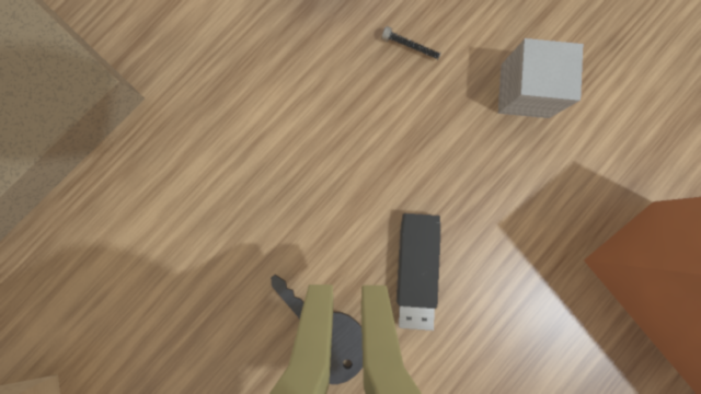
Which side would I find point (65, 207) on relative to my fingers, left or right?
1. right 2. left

2.

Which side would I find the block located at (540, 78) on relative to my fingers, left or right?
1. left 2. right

2.

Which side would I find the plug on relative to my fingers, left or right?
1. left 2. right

2.

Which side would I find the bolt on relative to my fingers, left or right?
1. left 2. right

2.

